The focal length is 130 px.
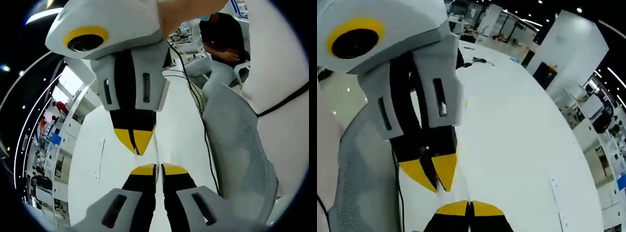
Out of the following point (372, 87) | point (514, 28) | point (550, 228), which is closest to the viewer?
point (372, 87)

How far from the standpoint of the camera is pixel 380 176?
0.795 feet

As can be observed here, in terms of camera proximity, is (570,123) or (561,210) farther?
(570,123)

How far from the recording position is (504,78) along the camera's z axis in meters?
0.981

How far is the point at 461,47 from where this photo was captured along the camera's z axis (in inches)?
47.71

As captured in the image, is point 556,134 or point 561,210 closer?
point 561,210

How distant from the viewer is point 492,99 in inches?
27.26

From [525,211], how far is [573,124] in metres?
3.174

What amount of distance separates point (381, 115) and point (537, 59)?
133.45 inches

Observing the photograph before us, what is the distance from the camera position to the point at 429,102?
87mm

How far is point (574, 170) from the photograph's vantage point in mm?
573

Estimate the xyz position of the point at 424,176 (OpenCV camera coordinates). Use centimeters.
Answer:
(-4.1, 5.2, 10.3)

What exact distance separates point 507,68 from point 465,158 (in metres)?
1.079

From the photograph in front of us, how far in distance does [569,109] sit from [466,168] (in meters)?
3.622

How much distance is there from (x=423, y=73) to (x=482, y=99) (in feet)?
1.949

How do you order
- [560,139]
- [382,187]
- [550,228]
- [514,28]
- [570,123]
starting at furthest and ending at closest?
[514,28], [570,123], [560,139], [550,228], [382,187]

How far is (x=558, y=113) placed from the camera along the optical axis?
980mm

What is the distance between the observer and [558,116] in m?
0.935

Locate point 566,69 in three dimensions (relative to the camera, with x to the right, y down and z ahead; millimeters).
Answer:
(1840, -1003, 2024)

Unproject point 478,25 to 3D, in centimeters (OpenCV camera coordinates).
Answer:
(34.5, -419.9, 505.9)

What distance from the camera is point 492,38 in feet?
18.457

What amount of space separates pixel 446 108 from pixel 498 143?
1.453 ft

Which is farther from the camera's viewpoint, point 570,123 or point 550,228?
point 570,123
